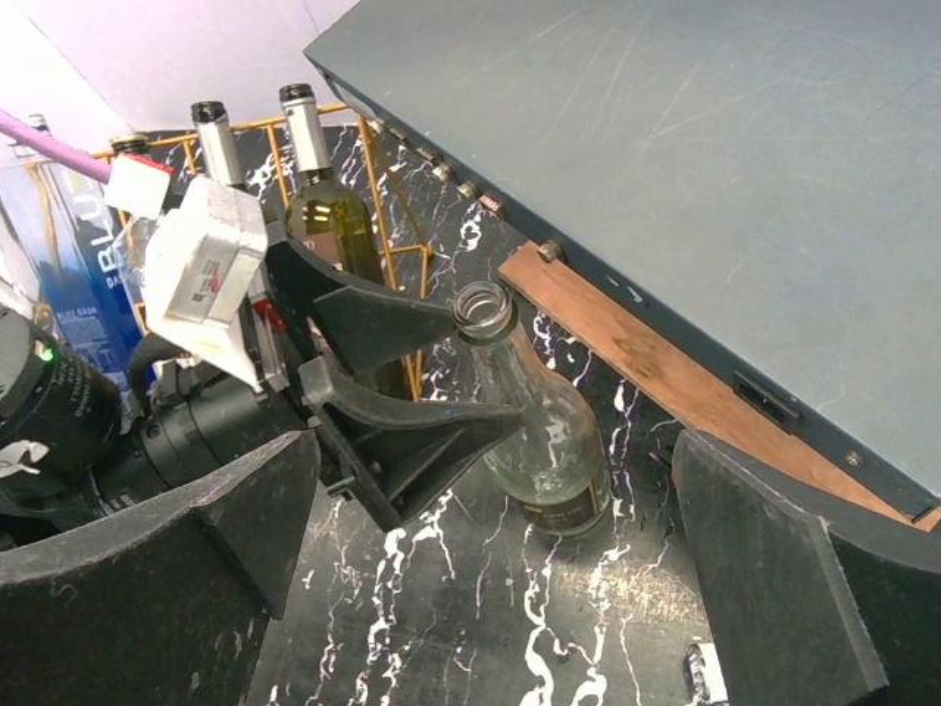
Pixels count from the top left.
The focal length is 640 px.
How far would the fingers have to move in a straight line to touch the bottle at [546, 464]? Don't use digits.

twenty-six centimetres

